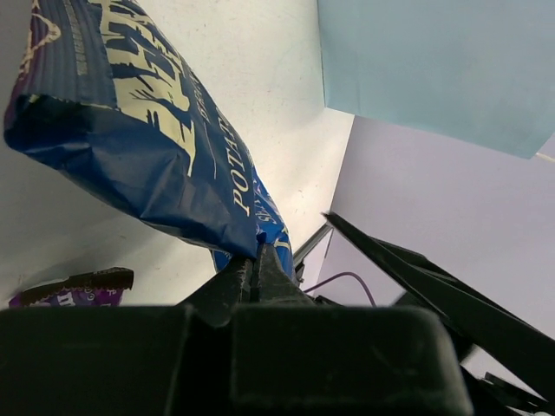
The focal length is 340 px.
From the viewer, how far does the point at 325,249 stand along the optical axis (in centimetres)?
90.5

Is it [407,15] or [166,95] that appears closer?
[166,95]

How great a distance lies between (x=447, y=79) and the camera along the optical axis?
36.9cm

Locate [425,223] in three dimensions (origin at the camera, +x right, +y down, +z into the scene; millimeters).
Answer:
(350, 27, 769)

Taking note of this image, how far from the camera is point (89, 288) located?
188 millimetres

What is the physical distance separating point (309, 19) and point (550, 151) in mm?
549

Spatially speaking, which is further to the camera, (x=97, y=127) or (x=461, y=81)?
(x=461, y=81)

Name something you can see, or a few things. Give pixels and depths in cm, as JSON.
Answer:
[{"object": "dark blue bag", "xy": [147, 129], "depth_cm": 8.3}]

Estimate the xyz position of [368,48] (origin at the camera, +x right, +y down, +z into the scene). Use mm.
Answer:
(112, -188, 390)

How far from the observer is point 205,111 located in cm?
11.9

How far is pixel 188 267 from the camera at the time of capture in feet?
1.079

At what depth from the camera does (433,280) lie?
14.8 cm

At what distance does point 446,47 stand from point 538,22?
7.4 centimetres

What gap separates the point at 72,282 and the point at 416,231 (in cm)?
74.8

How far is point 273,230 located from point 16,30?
0.449 feet

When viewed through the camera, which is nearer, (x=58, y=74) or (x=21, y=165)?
(x=58, y=74)

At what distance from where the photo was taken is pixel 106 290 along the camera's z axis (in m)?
0.194

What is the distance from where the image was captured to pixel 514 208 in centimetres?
67.6
